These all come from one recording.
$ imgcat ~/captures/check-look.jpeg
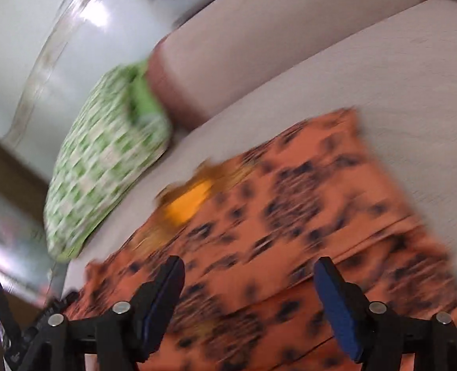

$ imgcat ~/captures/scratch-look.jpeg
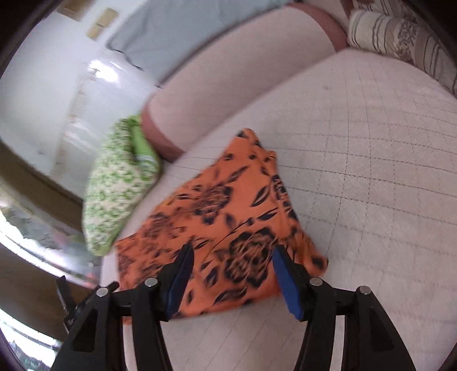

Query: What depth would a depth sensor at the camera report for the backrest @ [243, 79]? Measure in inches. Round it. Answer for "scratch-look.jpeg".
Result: 16 in
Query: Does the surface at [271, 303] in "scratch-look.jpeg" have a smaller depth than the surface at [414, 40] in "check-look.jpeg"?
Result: yes
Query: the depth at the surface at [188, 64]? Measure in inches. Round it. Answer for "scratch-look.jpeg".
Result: 17 in
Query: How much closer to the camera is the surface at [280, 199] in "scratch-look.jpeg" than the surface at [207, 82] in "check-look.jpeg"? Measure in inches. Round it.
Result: 12 in
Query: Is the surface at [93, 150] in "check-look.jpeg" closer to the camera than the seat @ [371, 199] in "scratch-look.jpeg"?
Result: no
